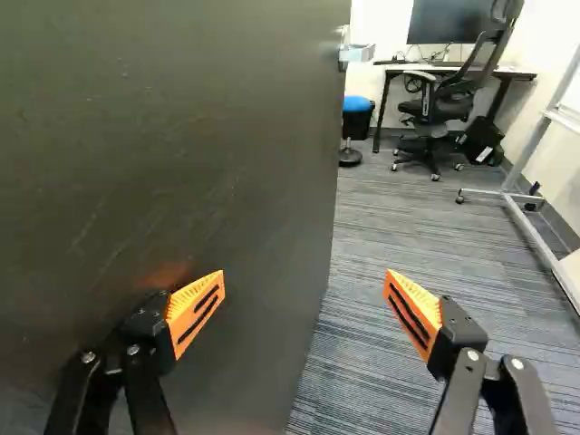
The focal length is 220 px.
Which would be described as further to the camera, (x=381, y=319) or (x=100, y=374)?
(x=381, y=319)

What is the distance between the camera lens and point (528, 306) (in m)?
1.015

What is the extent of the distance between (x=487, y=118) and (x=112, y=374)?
329.7cm

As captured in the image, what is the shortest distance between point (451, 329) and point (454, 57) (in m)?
3.081

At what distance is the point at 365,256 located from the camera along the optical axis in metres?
1.312

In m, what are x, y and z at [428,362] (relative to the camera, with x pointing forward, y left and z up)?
(0.119, -0.073, -0.077)

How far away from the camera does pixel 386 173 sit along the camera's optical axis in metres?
2.073

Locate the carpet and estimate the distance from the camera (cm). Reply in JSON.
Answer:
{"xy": [371, 235], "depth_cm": 144.6}

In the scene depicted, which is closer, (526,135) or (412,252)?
(412,252)

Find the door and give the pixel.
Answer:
(172, 137)

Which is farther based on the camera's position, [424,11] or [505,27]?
[424,11]

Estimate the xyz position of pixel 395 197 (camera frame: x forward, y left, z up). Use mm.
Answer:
(1770, -806, 245)

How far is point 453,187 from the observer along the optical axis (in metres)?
1.842

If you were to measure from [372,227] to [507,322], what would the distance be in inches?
32.32

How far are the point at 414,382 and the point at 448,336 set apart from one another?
98.3 centimetres

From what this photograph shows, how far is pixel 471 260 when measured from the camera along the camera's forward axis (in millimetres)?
1248

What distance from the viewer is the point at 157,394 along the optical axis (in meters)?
0.085

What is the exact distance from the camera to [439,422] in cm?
7.4

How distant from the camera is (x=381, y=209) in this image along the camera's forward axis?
1.650 metres
